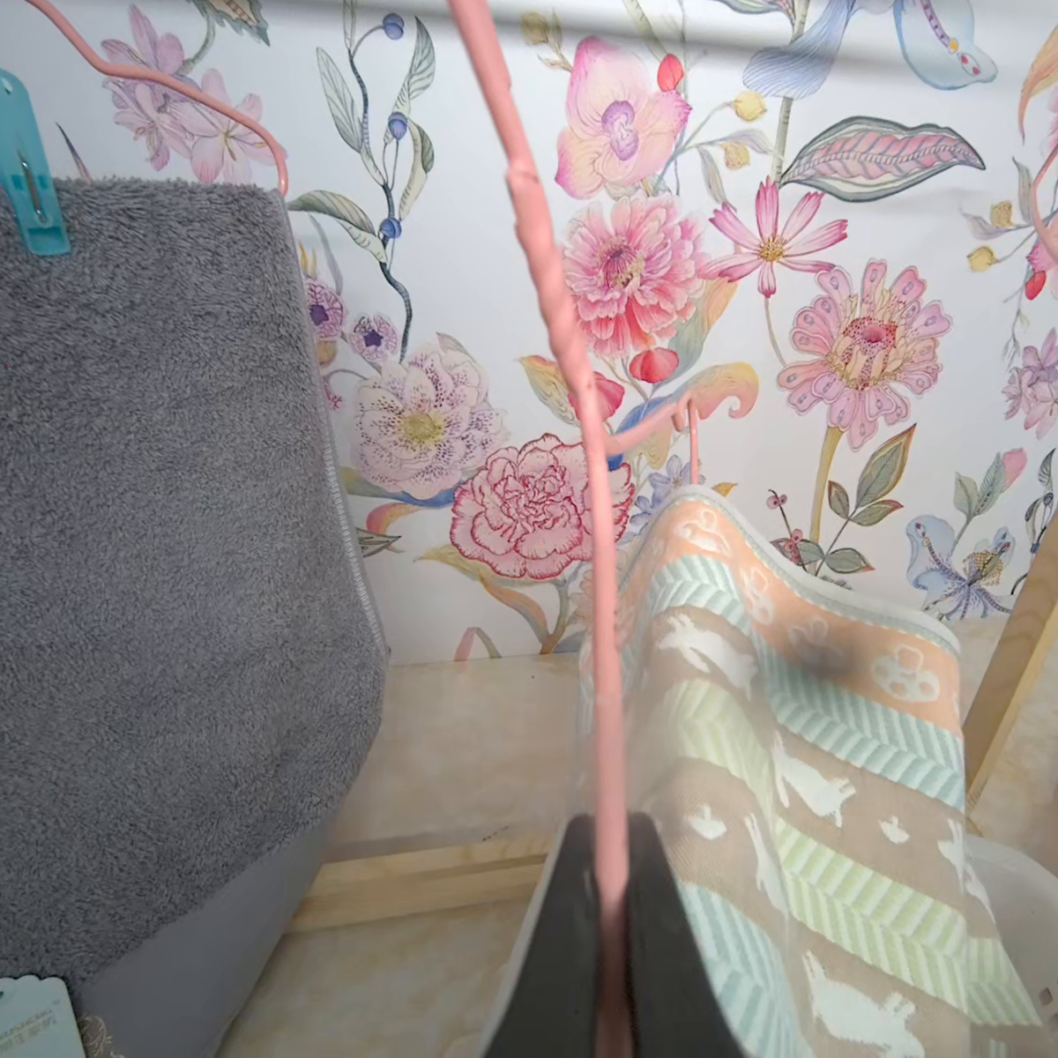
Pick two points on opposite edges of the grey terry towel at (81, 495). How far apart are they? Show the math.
True size ≈ 32.6 cm
Edge pixels: (81, 184), (81, 981)
Apparent size = 981 - 184 = 797 px
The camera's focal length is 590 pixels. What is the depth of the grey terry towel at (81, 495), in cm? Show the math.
Distance = focal length * true size / apparent size = 590 * 32.6 / 797 = 24.1 cm
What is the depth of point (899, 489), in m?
0.576
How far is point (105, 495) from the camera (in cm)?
25.6
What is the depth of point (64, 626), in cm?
25.5
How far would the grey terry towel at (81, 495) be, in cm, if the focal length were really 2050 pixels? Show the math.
Distance = focal length * true size / apparent size = 2050 * 32.6 / 797 = 83.9 cm
